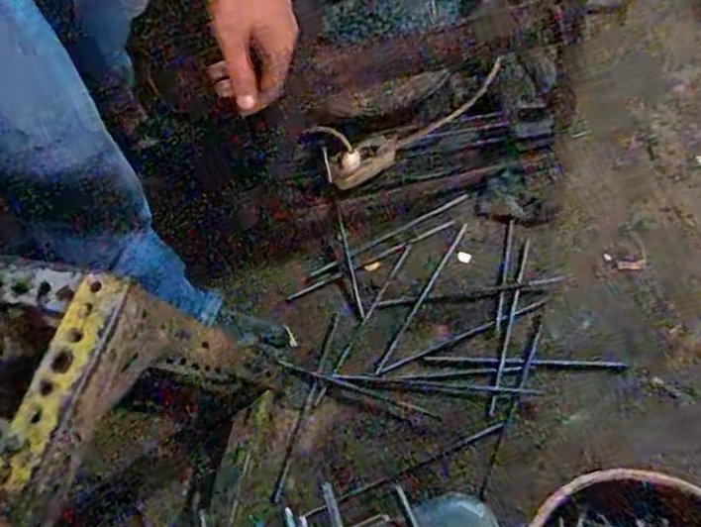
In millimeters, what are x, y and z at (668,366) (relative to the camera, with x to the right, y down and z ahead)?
(479, 154, 935)

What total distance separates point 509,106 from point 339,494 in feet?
2.678

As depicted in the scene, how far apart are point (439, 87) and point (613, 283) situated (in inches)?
18.26

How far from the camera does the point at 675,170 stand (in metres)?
1.126

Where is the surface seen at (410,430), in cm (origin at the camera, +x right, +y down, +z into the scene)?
(8.7, 24.3, 90.8)

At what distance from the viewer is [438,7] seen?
3.740ft

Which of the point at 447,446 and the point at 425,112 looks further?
the point at 425,112

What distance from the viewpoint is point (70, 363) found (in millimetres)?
411

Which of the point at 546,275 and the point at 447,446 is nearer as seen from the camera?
the point at 447,446

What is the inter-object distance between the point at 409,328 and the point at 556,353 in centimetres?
23.3

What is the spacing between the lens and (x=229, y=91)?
52.6 centimetres

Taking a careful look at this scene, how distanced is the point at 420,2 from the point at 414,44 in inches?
2.88

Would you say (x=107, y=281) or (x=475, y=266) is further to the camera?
(x=475, y=266)

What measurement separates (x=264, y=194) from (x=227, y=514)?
609 mm

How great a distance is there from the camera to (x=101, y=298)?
1.418 feet

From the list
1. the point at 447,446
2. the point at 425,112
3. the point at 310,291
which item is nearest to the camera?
the point at 447,446

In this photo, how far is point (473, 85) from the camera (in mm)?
1141

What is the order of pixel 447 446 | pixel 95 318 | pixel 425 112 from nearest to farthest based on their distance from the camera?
pixel 95 318
pixel 447 446
pixel 425 112

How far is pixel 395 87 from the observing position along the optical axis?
1.151 m

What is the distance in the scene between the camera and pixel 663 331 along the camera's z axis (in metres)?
0.962

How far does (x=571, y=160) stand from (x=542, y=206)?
0.101m

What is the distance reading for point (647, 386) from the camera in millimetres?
929

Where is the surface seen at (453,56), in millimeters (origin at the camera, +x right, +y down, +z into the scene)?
(191, -382, 1150)
